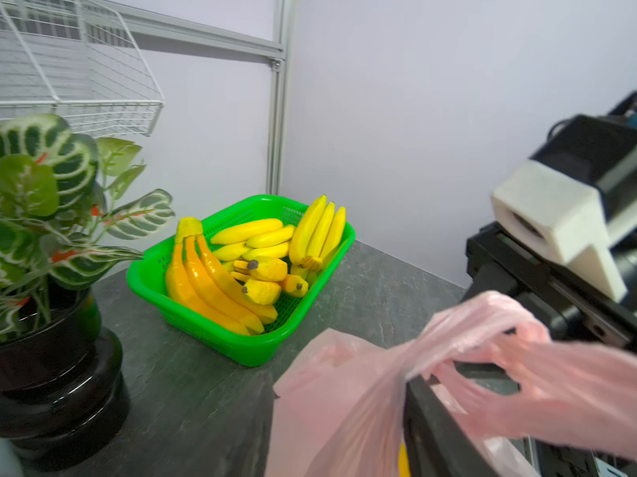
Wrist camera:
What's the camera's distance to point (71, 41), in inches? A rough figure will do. The estimated depth of point (71, 41) from the camera is 15 inches.
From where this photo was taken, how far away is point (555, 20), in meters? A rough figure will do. Seen from the camera, point (555, 20) lies at a depth of 0.46 meters.
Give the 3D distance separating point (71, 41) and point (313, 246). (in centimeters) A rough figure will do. From point (71, 41) to point (313, 246) it is 46 centimeters.
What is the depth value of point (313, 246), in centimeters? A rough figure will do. Point (313, 246) sits 55 centimeters from the camera.
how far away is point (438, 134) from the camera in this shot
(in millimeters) Point (438, 134) is at a depth of 615 millimeters.
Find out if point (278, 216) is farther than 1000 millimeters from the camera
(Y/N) N
